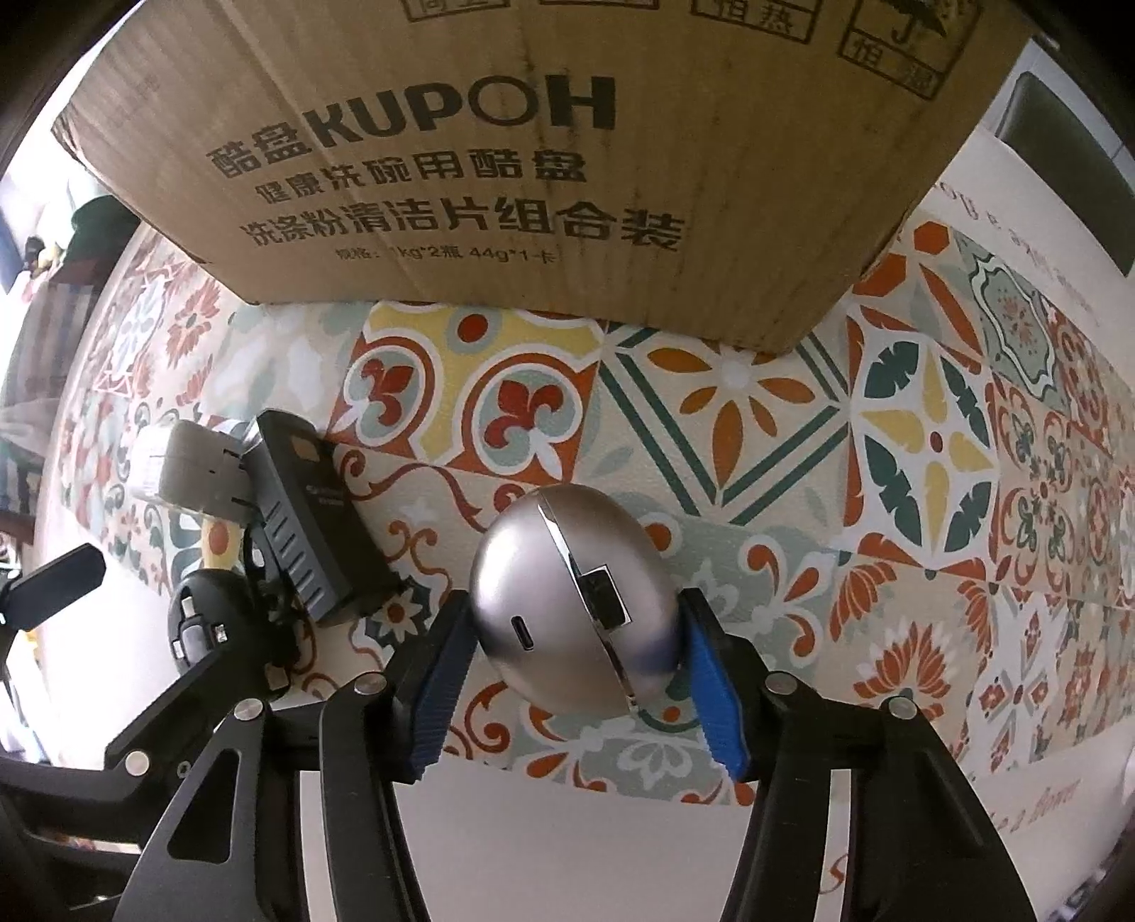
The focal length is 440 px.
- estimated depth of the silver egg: 10 centimetres
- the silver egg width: 5 centimetres
